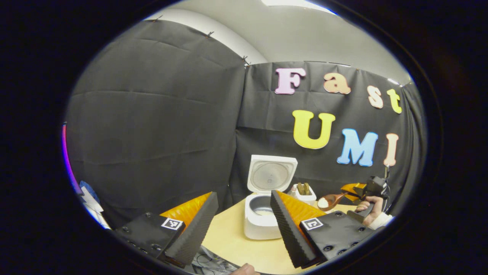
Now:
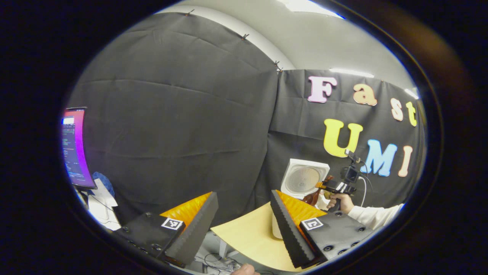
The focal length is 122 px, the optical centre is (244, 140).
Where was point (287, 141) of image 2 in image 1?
[255, 136]
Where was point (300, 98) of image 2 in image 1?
[267, 91]
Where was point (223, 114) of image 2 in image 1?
[183, 114]
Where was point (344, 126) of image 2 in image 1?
[314, 117]
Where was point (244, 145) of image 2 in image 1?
[210, 144]
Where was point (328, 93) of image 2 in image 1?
[296, 84]
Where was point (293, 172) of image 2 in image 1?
[256, 169]
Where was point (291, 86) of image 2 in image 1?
[258, 80]
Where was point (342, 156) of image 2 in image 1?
[315, 148]
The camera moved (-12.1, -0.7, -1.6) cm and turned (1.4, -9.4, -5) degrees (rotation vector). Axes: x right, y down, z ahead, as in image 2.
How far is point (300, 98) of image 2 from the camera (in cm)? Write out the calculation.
In image 1: (267, 91)
Lens distortion: too large to triangulate
Depth by eye: about 110.5 cm
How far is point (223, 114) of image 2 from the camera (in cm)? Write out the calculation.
In image 1: (183, 114)
Lens distortion: too large to triangulate
Depth by eye: about 81.2 cm
